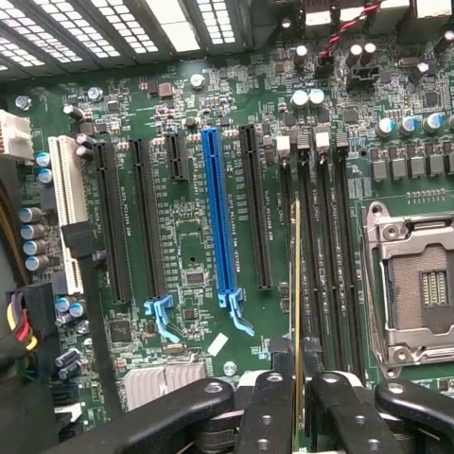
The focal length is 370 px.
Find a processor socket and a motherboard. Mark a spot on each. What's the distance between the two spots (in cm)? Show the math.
Processor socket: at (432, 264), depth ≈ 20.8 cm
Motherboard: at (189, 161), depth ≈ 21.0 cm
Offset across the image ≈ 14.8 cm
Depth offset = 21.0 - 20.8 = 0.2 cm
Straight-line distance = √(offset across the image² + depth offset²) = √(14.8² + 0.2²) = 14.8 cm
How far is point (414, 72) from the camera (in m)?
0.20
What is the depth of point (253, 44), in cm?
20.5
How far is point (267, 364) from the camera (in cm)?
21.6
